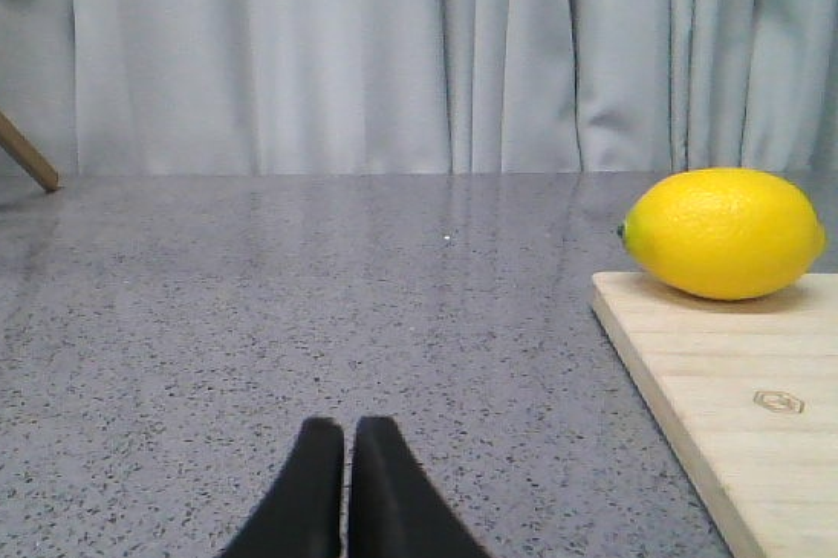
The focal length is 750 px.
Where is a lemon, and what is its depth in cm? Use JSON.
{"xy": [721, 233], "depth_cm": 34.5}
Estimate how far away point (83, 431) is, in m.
0.312
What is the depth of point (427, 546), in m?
0.079
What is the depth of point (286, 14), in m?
0.711
